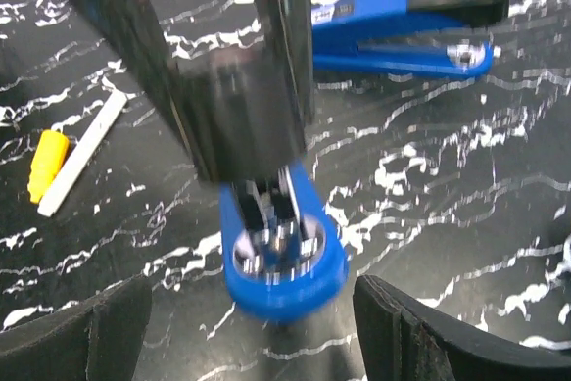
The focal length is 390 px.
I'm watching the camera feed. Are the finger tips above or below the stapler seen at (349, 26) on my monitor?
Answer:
The finger tips appear below the stapler seen at (349, 26) in the picture.
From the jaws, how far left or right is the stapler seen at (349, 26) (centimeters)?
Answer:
About 6.9 centimeters to the right.
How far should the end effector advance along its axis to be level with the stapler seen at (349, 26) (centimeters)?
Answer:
22.3 centimeters in the pointing direction.
